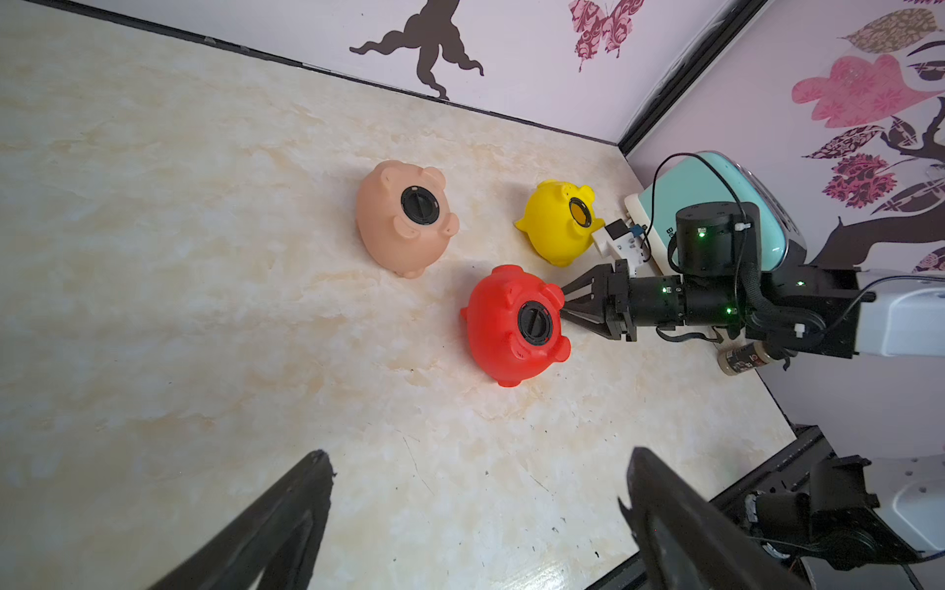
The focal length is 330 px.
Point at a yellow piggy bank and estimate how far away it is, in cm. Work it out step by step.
Pixel: (559, 222)
Edge pixels: (530, 197), (592, 241)
Span in pixels = sqrt((592 - 530)**2 + (241 - 197)**2) = 76 px
Real span ~ 10.9 cm
Depth = focal length * real span / span in pixels = 330 * 10.9 / 76 = 47.3 cm
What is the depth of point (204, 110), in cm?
40.7
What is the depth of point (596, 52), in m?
0.71
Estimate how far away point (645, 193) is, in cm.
69.2
